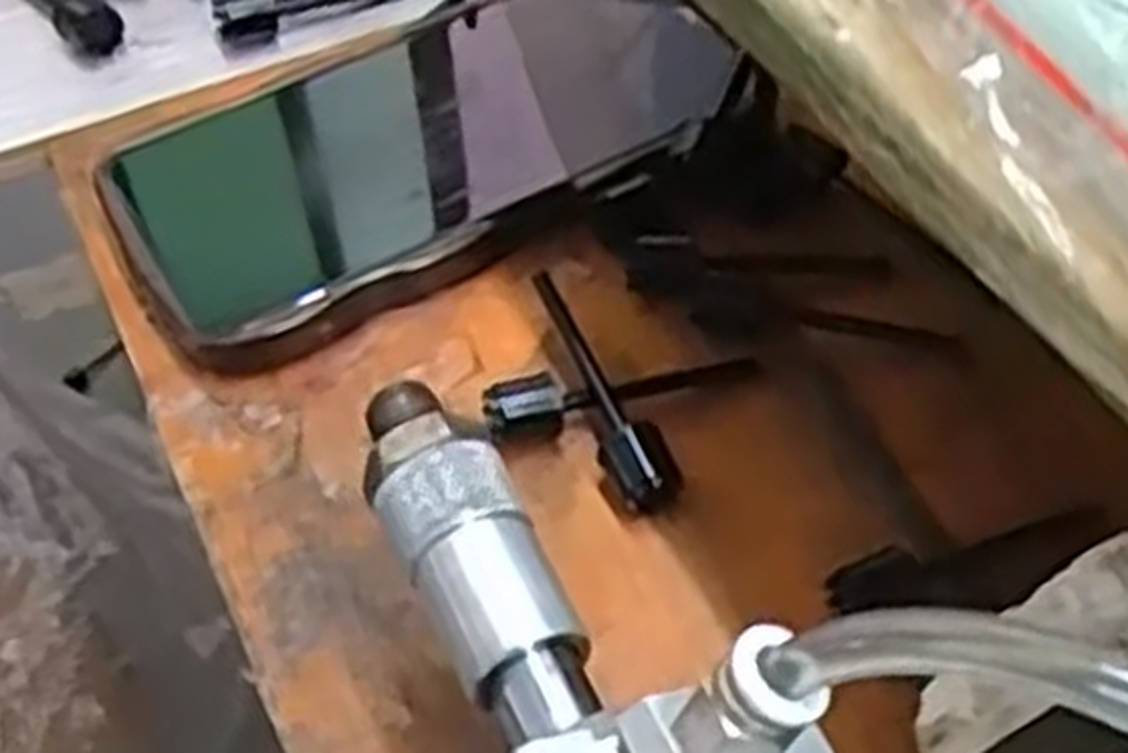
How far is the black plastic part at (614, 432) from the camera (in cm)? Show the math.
Edge pixels: (541, 272), (662, 514)
Actual size ≈ 6.1 cm
Size in pixels = sqrt((662 - 541)^2 + (514 - 272)^2) = 271 px
Focal length ≈ 1570 px
Distance = focal length * actual size / size in pixels = 1570 * 6.1 / 271 = 35.3 cm
